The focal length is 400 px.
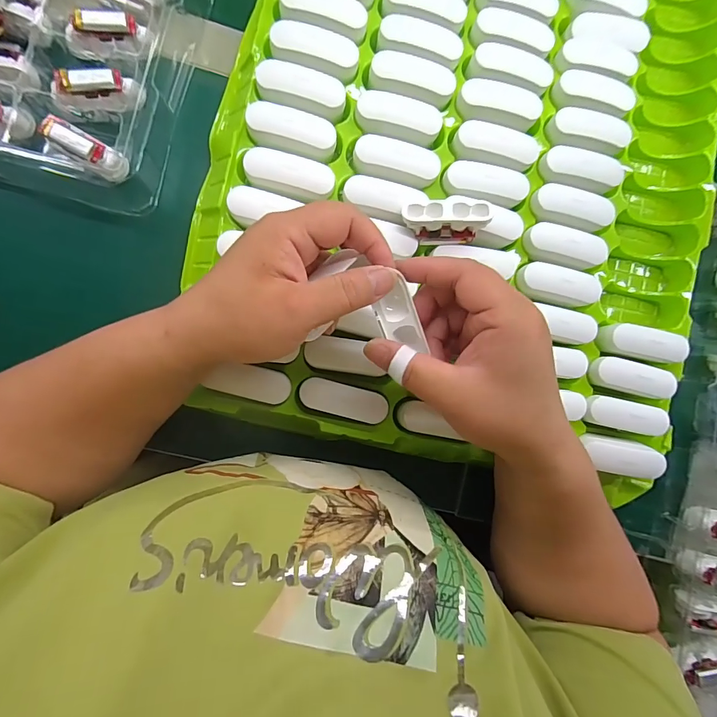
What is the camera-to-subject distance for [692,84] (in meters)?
0.36

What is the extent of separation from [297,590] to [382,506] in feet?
0.25

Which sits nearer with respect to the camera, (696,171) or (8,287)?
(8,287)

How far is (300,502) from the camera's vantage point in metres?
0.25

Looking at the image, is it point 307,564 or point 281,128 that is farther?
point 281,128

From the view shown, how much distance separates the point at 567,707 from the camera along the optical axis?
20.9cm

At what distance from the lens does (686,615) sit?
342mm

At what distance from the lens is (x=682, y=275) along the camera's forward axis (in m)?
0.34

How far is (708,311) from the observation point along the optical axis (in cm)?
36.6

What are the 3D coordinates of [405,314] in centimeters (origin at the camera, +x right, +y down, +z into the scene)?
(2.8, -2.6, 24.0)

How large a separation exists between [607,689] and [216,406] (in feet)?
0.94

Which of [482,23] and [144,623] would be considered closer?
[144,623]

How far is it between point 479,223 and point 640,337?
0.524 ft

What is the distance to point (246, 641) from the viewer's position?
18.4cm

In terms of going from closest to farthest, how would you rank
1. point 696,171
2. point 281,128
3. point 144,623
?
point 144,623 → point 281,128 → point 696,171

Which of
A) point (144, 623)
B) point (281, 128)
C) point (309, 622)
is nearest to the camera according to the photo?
point (144, 623)

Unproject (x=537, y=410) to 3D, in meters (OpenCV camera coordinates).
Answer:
(0.096, 0.028, 0.217)

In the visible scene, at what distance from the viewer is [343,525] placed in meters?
0.24

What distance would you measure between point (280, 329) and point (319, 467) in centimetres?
12.2

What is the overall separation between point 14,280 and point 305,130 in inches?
9.79

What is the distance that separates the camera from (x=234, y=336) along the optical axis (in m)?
0.21

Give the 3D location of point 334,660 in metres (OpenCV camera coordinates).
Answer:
(-0.012, 0.148, 0.198)

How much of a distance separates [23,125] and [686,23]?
558mm
